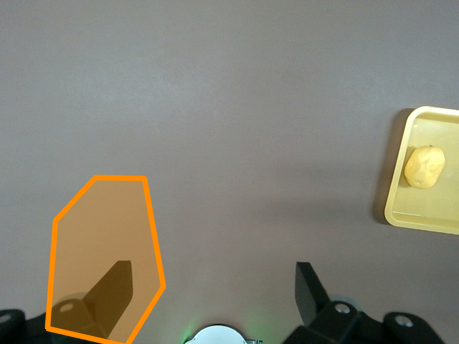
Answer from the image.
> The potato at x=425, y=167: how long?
around 90 millimetres
